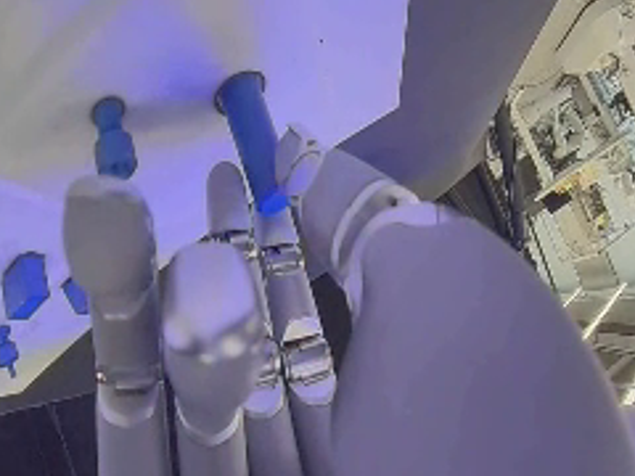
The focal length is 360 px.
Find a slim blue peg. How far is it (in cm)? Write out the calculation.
Position in the image: (252, 146)
Edge pixels: (235, 76), (267, 215)
Span in pixels = √((267 − 235)² + (215 − 76)²) = 143 px
Real span ≈ 4.8 cm
Distance from the camera = focal length × real span ÷ span in pixels = 360 × 4.8 ÷ 143 = 12.1 cm
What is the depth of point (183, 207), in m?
0.185
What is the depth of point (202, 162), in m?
0.162
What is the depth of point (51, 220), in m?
0.118
